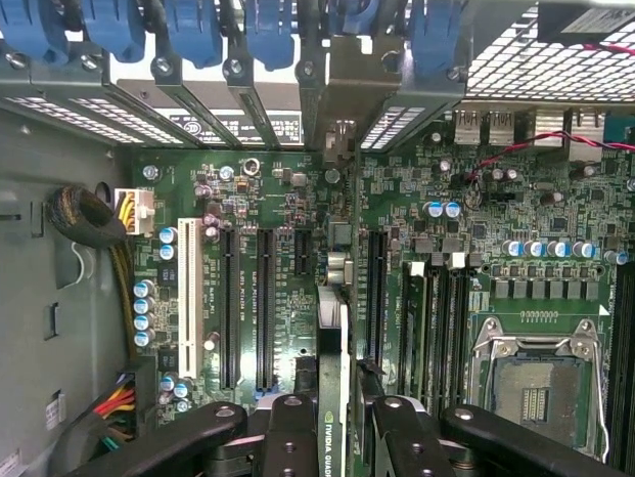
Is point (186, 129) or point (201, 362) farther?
point (201, 362)

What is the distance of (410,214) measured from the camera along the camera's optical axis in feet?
0.736

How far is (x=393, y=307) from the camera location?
0.745ft

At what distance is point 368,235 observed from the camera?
224 millimetres

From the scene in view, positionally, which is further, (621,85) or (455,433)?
(621,85)

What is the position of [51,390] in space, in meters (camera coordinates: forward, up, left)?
(0.167, -0.064, 0.112)

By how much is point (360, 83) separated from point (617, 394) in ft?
0.794

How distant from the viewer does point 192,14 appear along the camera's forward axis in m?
0.096

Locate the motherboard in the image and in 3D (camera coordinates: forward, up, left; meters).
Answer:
(278,200), at (0.224, 0.021, 0.021)

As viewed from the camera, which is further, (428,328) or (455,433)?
(428,328)

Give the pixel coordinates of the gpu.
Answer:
(338, 344)

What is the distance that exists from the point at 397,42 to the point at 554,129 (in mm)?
125

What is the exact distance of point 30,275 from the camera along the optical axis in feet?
0.503

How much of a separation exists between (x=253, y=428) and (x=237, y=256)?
135 mm

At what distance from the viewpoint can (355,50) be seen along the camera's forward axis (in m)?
0.112

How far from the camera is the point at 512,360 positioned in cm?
22.9

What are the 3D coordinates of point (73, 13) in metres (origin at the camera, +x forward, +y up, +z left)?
(0.106, 0.059, 0.064)

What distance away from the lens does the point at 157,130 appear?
0.177m

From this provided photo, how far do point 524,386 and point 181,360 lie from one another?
0.194 metres
